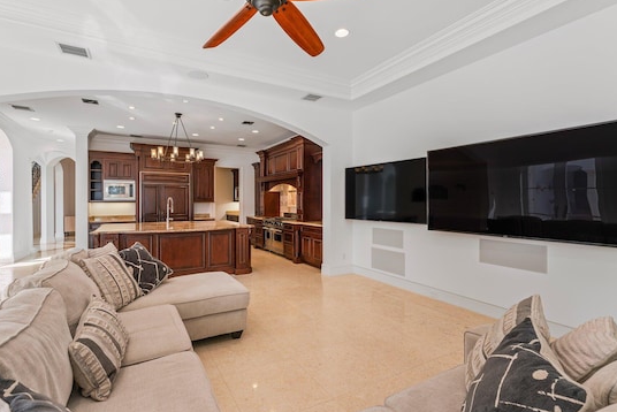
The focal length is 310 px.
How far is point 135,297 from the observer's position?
275 cm

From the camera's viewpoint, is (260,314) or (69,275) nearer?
(69,275)

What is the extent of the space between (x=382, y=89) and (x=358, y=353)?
363 cm

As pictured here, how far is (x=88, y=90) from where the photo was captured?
3.58 meters

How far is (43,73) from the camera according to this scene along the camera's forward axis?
3318 mm

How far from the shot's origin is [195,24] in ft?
10.5

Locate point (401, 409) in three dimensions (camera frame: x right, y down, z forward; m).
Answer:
(0.40, 0.88, 1.38)

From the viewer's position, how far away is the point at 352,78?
188 inches

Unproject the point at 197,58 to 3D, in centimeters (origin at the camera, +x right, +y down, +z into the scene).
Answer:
(-139, -184, 372)

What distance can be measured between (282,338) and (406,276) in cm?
249

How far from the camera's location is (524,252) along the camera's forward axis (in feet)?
11.5

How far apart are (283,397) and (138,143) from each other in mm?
8119

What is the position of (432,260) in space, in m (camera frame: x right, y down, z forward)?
(1.72, 0.76, 4.46)

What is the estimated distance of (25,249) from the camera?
23.3 feet

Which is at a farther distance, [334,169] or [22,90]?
[334,169]

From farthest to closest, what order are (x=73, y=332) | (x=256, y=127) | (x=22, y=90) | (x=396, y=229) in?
(x=256, y=127) → (x=396, y=229) → (x=22, y=90) → (x=73, y=332)

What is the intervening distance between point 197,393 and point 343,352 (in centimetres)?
169

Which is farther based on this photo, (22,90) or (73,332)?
(22,90)

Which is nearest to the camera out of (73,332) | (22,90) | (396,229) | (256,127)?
(73,332)

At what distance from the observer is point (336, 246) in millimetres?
5718

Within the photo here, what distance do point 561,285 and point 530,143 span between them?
1448 mm

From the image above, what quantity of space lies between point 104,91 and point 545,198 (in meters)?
5.03

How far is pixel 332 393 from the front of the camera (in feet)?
7.45
